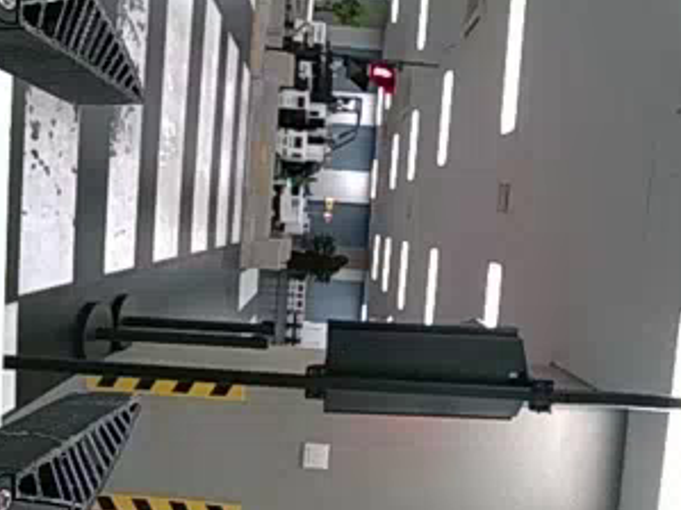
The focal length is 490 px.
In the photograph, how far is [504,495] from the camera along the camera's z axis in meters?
2.422

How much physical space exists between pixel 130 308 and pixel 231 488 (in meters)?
1.156

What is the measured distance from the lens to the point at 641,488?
230.0 cm

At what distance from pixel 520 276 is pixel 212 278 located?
2796mm

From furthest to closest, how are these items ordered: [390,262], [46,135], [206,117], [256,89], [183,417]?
[390,262] → [256,89] → [206,117] → [183,417] → [46,135]

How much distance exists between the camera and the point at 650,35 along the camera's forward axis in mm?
2441

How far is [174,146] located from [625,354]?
9.850 feet

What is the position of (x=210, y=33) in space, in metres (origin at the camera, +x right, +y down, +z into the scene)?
(-1.123, -1.920, 4.175)

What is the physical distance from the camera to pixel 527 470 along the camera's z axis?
95.26 inches

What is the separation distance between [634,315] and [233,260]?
4310 mm

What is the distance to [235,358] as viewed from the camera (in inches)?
99.28

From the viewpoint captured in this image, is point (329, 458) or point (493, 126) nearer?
point (329, 458)

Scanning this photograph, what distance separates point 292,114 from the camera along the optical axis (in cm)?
864.5

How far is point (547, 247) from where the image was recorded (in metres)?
3.407

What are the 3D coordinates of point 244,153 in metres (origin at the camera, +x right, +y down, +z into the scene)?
(-1.216, -1.287, 6.191)

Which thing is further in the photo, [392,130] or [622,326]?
[392,130]

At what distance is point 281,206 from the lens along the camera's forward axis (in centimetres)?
865.7

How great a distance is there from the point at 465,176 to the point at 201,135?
2.814 metres

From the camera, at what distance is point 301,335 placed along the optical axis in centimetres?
1200.3

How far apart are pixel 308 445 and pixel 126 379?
0.925 meters

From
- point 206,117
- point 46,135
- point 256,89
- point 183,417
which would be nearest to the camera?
point 46,135

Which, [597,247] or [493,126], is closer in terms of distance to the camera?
[597,247]

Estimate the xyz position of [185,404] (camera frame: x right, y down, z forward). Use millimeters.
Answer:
(-748, 720, 2356)
